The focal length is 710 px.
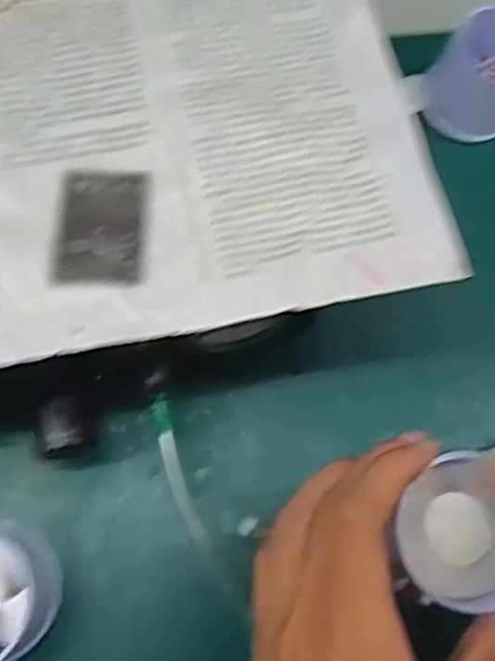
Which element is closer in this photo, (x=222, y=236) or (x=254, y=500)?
(x=222, y=236)

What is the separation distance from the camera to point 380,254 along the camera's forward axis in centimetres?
27.0

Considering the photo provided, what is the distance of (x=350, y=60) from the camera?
0.297 m

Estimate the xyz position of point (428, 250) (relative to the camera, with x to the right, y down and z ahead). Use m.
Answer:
(0.069, -0.030, 0.268)

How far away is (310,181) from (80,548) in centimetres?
19.1

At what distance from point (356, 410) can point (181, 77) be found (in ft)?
0.572

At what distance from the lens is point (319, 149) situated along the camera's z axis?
11.24 inches

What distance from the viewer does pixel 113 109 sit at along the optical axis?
0.960 feet

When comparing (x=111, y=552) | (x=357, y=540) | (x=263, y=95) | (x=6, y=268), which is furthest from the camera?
(x=111, y=552)

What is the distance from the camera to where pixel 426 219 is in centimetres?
27.3

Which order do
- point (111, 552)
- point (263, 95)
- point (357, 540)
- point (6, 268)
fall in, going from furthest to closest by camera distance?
point (111, 552) > point (263, 95) > point (6, 268) > point (357, 540)

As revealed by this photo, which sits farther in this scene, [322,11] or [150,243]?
[322,11]

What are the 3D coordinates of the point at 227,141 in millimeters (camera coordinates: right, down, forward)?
(-8, -77, 288)

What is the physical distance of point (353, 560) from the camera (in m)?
0.225

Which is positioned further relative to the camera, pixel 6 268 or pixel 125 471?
pixel 125 471

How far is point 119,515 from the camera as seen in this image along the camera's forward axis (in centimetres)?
33.0

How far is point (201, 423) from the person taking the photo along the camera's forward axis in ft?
1.113

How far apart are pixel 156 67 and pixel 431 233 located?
0.444 feet

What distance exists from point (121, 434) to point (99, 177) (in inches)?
4.83

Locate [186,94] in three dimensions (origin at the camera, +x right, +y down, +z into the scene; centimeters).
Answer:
(-2.6, -10.0, 29.5)

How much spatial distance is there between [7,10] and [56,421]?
0.180 m

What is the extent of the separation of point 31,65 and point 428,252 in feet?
0.600

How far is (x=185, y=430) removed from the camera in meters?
0.338
